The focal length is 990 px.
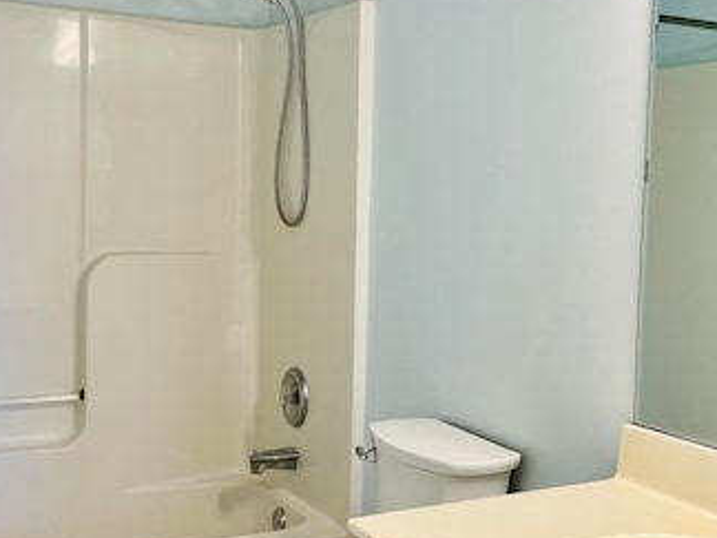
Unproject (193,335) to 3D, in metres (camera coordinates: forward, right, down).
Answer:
(3.25, -0.52, 0.21)

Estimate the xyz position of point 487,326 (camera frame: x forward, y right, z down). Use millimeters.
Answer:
(2116, 280, 124)

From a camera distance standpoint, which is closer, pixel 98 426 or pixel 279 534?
pixel 279 534

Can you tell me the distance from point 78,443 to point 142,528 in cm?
33

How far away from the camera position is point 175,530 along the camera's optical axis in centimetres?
317

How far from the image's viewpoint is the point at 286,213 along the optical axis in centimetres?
307

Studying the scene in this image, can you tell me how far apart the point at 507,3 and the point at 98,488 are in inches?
77.8

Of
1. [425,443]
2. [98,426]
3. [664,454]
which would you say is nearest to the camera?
[664,454]

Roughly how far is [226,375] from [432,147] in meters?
1.30

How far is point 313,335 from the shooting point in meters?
2.90

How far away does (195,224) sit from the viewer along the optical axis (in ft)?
10.6

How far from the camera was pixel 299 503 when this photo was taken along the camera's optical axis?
291 centimetres

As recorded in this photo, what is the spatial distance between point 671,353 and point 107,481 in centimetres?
204

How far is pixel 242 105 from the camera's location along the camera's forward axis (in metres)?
3.26

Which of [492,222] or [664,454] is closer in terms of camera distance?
[664,454]

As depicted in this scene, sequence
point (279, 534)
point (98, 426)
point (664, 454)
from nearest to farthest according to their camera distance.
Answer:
point (664, 454), point (279, 534), point (98, 426)

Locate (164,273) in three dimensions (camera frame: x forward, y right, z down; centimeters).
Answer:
(320, -60, 1)

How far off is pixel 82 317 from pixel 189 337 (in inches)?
12.7

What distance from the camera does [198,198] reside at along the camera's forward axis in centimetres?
323

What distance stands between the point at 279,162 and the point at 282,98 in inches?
8.2

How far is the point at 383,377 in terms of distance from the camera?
257cm

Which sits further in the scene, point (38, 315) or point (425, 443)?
point (38, 315)

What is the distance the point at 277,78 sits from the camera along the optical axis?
315 cm
